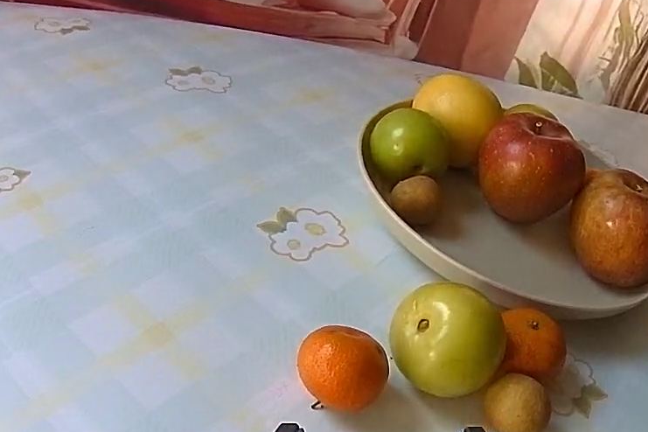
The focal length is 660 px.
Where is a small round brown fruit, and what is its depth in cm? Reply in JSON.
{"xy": [514, 402], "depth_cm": 25.7}
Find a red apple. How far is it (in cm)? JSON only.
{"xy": [529, 157], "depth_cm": 33.6}
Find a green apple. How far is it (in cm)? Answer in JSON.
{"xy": [446, 330], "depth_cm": 25.3}
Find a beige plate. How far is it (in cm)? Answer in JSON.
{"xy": [539, 256], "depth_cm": 36.5}
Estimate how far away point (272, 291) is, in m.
0.296
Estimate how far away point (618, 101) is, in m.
0.737
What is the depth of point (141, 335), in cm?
25.7
